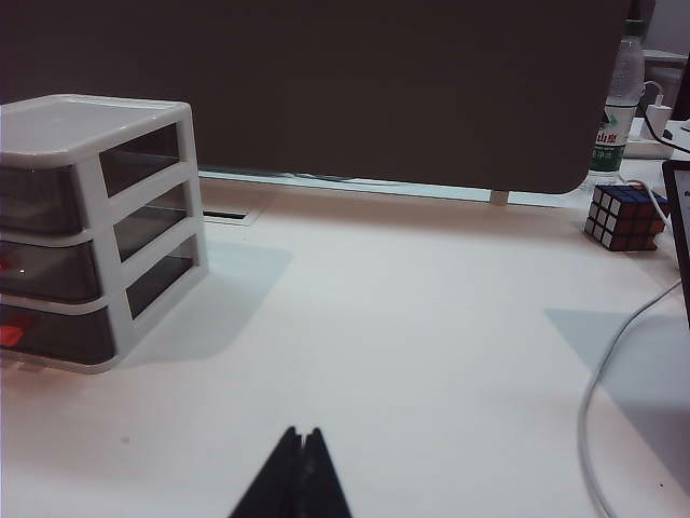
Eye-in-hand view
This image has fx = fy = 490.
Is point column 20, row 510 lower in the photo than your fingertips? Yep.
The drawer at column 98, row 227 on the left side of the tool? Yep
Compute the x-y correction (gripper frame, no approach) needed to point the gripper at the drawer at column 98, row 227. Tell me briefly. It's 159 mm to the left and 68 mm down.
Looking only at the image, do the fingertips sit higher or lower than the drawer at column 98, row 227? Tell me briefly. The fingertips are lower in the image.
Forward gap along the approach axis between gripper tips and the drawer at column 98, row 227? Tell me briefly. Estimated 216 mm.
